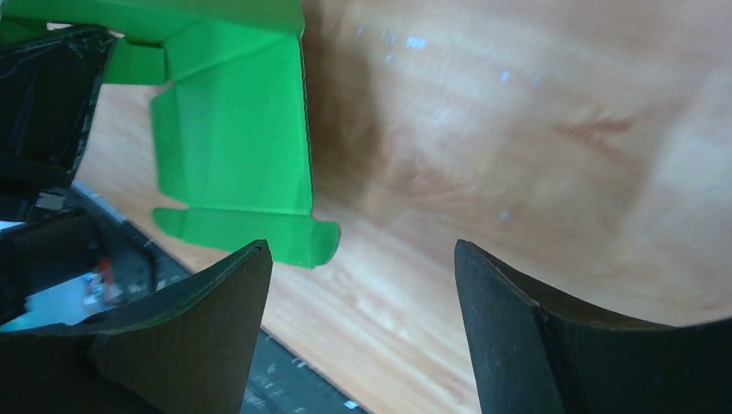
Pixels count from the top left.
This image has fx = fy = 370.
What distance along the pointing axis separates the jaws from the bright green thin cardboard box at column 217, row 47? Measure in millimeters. 104 millimeters
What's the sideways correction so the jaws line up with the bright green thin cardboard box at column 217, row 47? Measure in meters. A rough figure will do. left 0.07 meters
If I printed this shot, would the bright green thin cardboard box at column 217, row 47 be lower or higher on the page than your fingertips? higher
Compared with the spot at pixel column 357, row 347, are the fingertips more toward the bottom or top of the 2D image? top
